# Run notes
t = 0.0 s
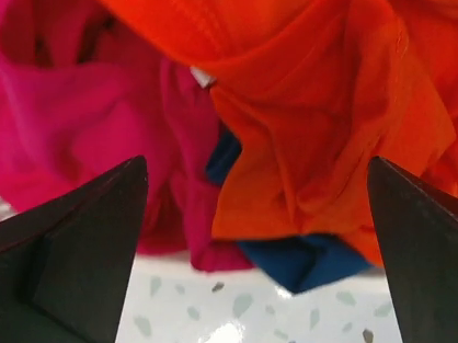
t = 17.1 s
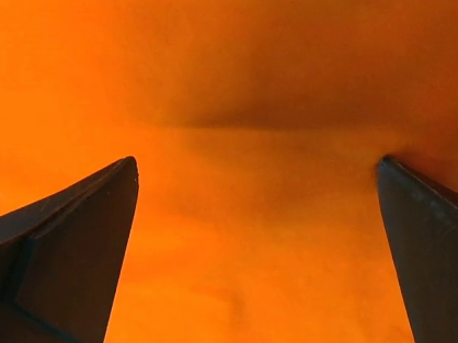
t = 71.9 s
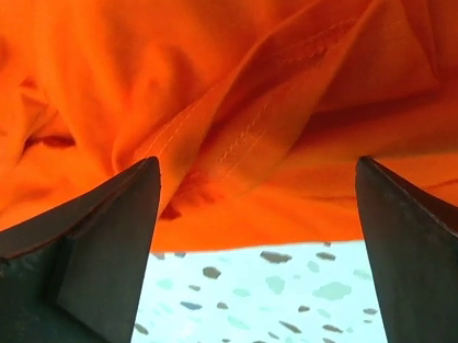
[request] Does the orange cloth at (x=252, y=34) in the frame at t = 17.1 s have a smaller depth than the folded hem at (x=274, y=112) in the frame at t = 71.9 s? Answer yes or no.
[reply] yes
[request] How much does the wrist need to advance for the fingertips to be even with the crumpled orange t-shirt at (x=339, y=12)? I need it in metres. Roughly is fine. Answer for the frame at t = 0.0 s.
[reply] approx. 0.05 metres
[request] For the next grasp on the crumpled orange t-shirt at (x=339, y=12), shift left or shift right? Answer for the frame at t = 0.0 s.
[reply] right
